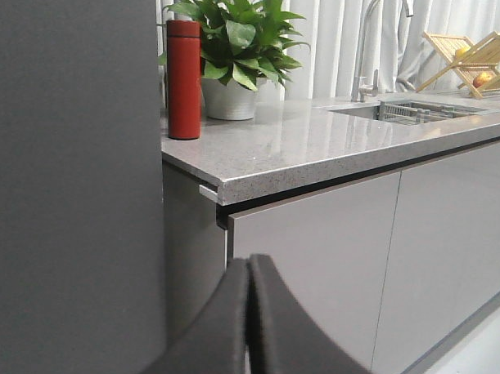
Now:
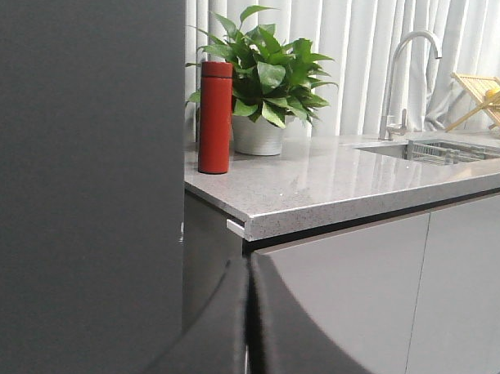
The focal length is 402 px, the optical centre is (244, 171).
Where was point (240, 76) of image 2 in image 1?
[209, 36]
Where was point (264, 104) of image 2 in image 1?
[235, 65]
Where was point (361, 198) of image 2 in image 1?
[334, 159]
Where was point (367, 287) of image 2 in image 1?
[341, 245]
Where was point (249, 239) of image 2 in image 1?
[222, 204]
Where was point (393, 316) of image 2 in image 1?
[365, 272]
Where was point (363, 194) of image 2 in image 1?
[336, 155]
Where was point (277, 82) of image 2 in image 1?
[247, 42]
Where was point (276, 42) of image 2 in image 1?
[245, 0]
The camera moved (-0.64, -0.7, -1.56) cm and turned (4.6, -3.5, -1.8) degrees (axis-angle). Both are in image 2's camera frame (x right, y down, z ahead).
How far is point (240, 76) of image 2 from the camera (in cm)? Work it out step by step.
In image 1: (209, 36)
Lens distortion: small
With the camera's turn undone = (209, 36) rotated by (-4.6, 3.5, 1.8) degrees = (238, 71)
Disparity in y = 71 - 76 = -5 px, too small to triangulate
Depth: about 115.3 cm
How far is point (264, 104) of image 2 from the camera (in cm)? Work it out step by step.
In image 1: (235, 65)
Lens distortion: small
With the camera's turn undone = (235, 65) rotated by (-4.6, 3.5, 1.8) degrees = (262, 99)
Disparity in y = 99 - 104 = -5 px, too small to triangulate
Depth: about 113.0 cm
